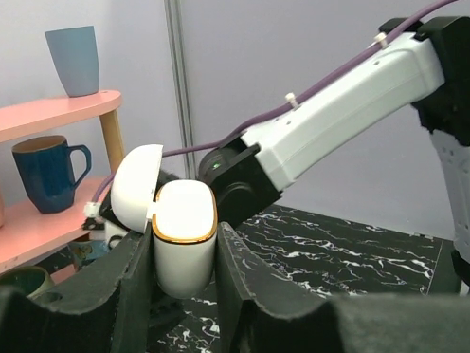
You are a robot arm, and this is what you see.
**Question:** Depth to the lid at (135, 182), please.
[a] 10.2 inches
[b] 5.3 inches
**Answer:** b

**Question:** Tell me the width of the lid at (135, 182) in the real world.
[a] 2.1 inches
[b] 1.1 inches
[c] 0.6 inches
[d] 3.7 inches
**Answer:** c

